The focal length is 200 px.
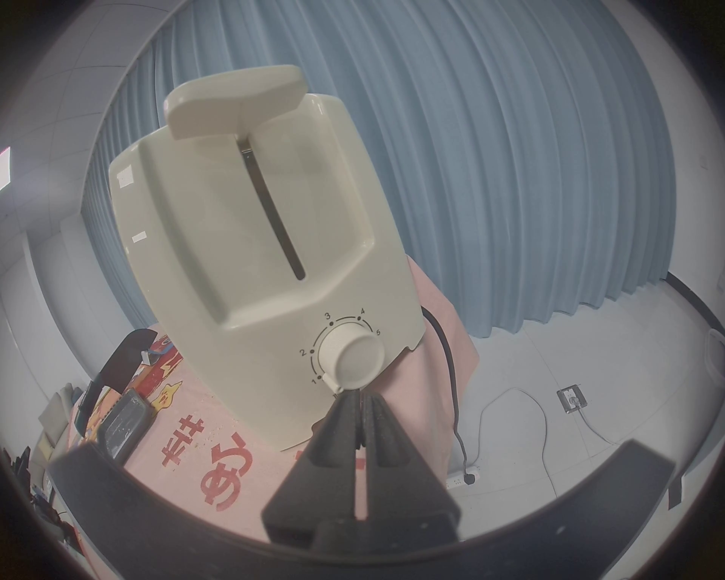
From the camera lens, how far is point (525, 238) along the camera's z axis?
2.222 feet

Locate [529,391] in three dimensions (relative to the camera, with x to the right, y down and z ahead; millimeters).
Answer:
(725, 443, 631)

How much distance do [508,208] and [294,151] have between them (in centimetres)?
90.8

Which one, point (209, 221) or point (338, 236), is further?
point (338, 236)

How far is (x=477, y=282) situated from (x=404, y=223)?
1.465ft

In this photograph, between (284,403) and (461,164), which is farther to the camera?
(461,164)

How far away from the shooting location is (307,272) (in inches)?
3.32

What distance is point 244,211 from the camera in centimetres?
6.6

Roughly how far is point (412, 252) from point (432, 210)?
20.5 cm

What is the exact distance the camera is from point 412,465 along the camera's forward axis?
47 millimetres

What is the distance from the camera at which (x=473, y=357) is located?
319 mm

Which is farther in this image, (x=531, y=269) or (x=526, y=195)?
(x=531, y=269)

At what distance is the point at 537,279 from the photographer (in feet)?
2.420

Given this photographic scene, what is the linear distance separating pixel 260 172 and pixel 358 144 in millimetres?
49

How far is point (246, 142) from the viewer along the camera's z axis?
0.060m

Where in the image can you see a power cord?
(453, 392)

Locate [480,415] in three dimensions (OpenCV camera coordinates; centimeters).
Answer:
(49.2, 52.5, 65.5)

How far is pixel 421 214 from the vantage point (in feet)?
2.493
